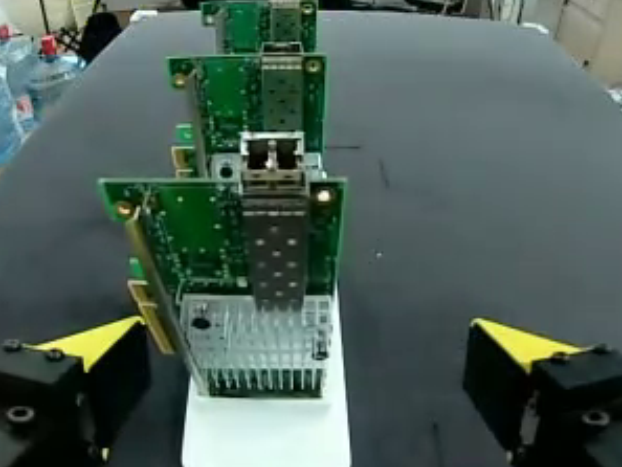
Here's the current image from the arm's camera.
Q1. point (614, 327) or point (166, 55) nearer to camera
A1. Looks like point (614, 327).

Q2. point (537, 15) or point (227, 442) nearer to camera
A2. Looks like point (227, 442).

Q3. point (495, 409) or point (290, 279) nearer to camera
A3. Looks like point (495, 409).

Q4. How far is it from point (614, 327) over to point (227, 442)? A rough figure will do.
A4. Just about 25 cm.

